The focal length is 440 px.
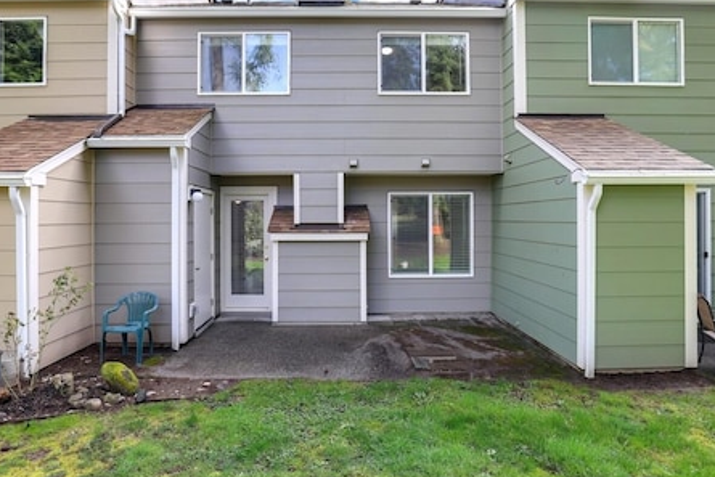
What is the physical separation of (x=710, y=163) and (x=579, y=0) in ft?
10.9

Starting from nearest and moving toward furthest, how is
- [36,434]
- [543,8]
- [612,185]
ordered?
1. [36,434]
2. [612,185]
3. [543,8]

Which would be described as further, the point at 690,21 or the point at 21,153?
the point at 690,21

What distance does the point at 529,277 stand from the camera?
6413mm

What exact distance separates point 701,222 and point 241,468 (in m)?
7.58

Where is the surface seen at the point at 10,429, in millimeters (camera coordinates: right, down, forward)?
(-2970, 1627, 3704)

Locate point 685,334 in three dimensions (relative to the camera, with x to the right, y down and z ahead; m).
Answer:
(3.73, 1.09, 5.18)

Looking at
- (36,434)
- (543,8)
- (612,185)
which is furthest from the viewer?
(543,8)

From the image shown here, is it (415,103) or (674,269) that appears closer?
(674,269)

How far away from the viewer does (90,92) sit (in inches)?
252

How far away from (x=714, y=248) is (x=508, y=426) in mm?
5668

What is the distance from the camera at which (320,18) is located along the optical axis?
704 cm

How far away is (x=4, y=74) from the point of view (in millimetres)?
6406

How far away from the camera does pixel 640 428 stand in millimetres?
3763

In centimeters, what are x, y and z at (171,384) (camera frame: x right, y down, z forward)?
(-201, 156, 470)

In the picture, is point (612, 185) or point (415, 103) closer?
point (612, 185)

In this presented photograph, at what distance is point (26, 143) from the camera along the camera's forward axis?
5.42 meters

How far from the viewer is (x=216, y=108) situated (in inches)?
279

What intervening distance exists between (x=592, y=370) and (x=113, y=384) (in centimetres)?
511

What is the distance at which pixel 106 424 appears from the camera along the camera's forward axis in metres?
3.77

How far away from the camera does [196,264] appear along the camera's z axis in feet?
21.4

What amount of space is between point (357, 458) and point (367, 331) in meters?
3.51

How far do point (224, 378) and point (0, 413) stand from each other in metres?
2.02
